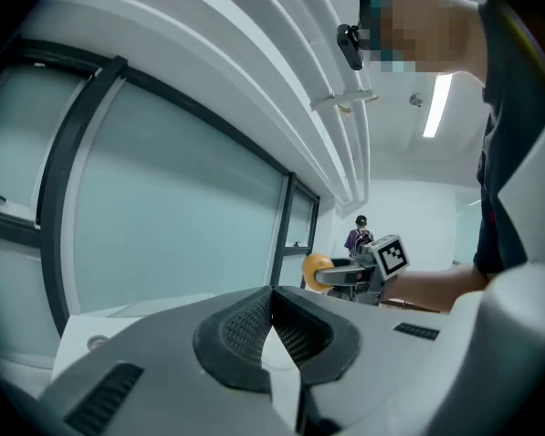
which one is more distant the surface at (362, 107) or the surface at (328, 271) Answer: surface at (362, 107)
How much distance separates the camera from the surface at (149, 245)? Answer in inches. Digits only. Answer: 24.6
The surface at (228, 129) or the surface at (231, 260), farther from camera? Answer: surface at (231, 260)
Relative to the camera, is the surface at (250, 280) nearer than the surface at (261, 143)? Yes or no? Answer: no
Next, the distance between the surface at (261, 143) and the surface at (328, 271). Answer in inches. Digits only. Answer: 45.5
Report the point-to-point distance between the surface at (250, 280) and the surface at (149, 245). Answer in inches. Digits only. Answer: 37.5
